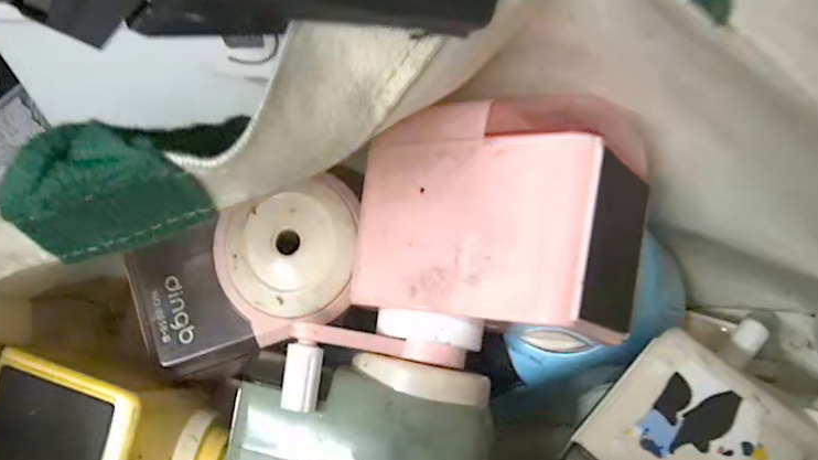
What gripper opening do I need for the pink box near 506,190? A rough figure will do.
About 9 centimetres

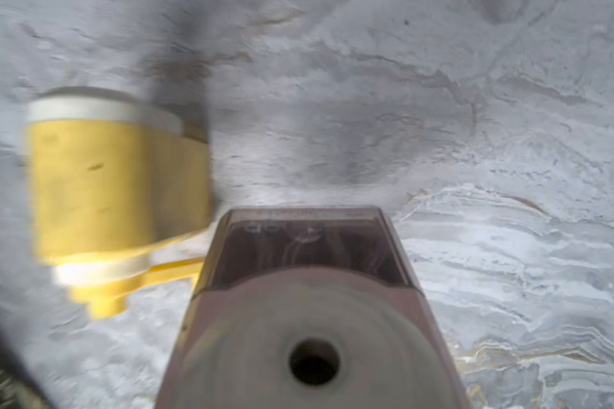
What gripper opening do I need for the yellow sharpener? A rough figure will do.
About 8 centimetres

